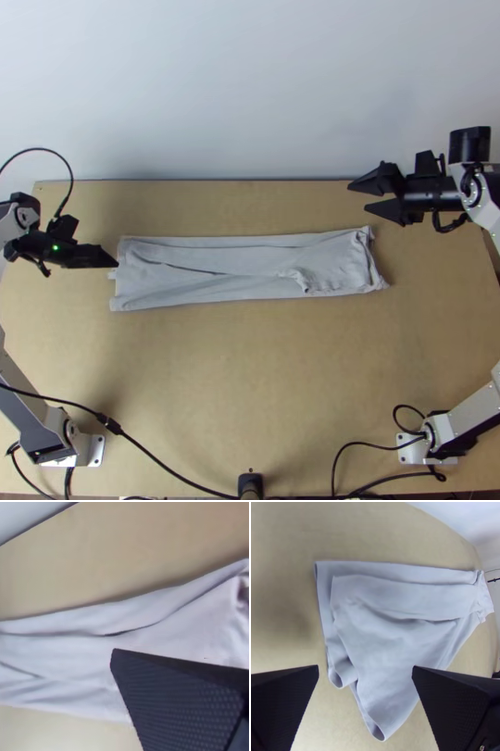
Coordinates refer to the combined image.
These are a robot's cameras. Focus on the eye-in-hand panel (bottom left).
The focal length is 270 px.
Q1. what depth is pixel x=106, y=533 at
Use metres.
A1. 0.39 m

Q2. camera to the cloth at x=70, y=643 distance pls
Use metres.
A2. 0.42 m

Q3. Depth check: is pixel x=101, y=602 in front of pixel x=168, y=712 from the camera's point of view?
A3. no

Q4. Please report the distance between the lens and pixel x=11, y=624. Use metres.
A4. 0.52 m

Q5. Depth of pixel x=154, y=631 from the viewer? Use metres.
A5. 0.34 m

